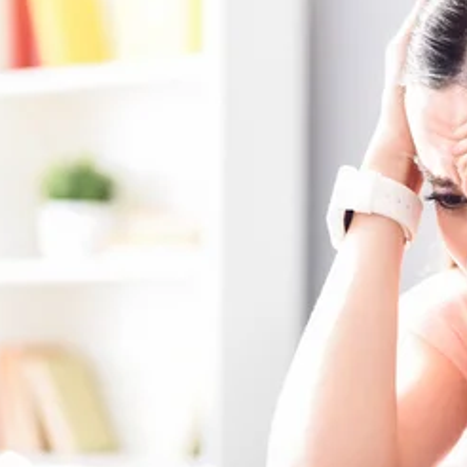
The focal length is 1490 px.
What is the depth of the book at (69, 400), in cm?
338.9
